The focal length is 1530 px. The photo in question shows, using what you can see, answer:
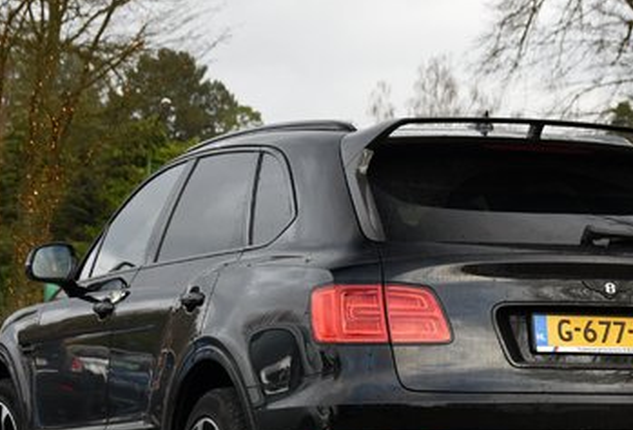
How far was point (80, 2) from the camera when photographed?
1157 inches

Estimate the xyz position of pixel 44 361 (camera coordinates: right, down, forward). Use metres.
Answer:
(-1.24, 0.67, 7.08)

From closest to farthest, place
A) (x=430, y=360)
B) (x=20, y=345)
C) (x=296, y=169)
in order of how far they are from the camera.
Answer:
(x=430, y=360)
(x=296, y=169)
(x=20, y=345)

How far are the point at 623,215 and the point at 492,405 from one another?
1019 millimetres

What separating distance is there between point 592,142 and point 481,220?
621 millimetres

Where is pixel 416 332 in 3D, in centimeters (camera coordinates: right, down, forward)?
(31, 36, 472)

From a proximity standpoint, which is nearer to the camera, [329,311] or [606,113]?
[329,311]

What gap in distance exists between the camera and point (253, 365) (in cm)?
503

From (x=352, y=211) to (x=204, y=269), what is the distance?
868mm

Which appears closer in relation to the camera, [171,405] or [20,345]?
[171,405]

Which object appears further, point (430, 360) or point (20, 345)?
point (20, 345)

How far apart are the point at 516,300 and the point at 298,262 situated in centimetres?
75

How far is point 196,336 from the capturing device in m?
5.47

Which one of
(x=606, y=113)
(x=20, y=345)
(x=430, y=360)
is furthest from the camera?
(x=606, y=113)

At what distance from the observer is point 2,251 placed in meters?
32.6

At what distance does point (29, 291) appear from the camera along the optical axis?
95.1 ft

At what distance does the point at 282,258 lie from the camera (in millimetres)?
5204

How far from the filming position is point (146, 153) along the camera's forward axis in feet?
229

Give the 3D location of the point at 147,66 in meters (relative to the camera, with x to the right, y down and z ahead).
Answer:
(-3.24, -2.86, 29.94)

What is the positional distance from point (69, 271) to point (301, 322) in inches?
92.9

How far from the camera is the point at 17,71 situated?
30.5 metres

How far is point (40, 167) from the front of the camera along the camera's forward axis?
29.8 m

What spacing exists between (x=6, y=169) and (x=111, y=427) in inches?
1985
